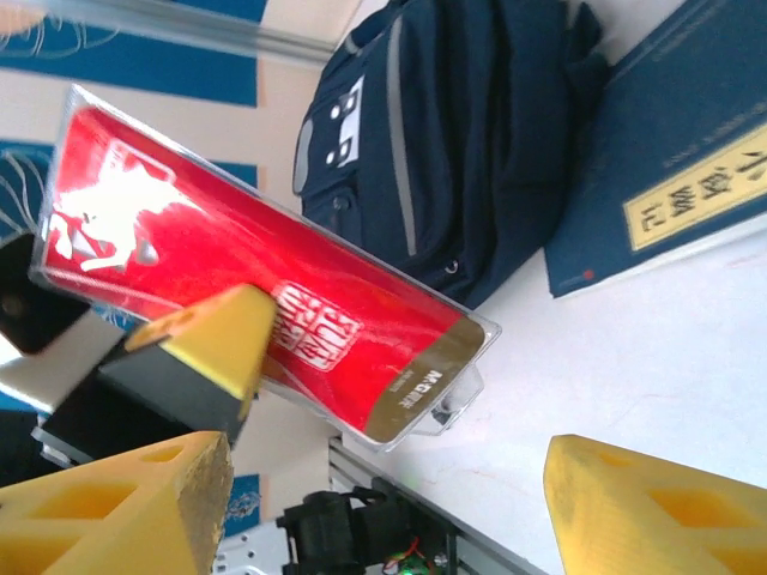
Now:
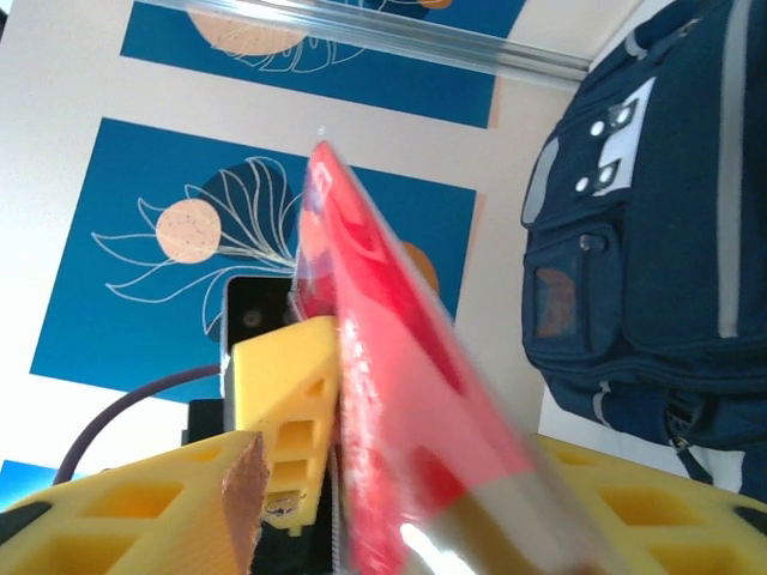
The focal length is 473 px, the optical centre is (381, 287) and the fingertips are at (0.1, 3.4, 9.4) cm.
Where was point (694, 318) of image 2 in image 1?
[398, 246]
